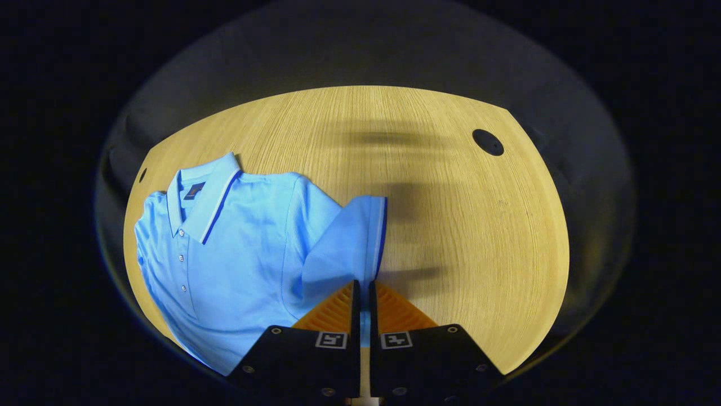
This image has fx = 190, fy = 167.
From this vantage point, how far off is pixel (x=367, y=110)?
0.202 meters
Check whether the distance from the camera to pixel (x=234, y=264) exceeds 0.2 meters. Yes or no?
no
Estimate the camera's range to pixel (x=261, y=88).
0.211 meters
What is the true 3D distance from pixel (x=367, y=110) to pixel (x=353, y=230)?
0.174 meters
